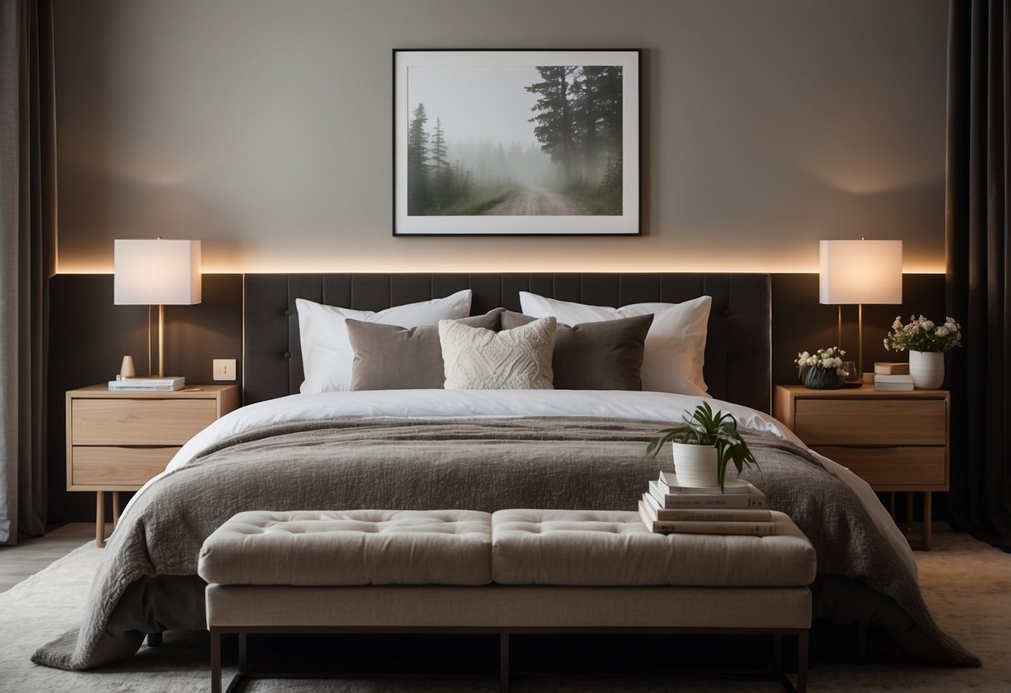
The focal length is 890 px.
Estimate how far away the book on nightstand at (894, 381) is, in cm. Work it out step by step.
Endpoints: (874, 382), (913, 383)
Real size ≈ 17.2 cm
Apparent size = √((913 - 874)² + (383 - 382)²) = 39 px
Distance from the camera = focal length × real size / apparent size = 890 × 17.2 / 39 = 392.5 cm
